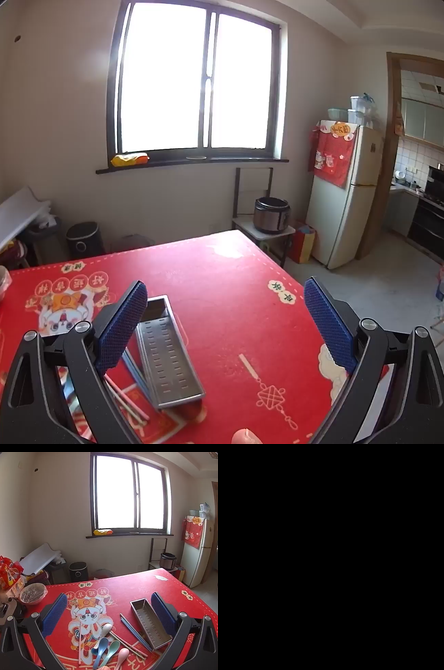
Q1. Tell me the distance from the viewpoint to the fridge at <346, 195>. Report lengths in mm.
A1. The fridge at <346, 195> sits about 1520 millimeters away.

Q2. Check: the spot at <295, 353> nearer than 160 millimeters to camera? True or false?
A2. False

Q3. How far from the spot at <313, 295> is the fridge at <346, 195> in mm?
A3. Close to 1748 millimeters.

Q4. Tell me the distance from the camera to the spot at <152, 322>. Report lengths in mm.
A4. Its depth is about 461 millimeters.

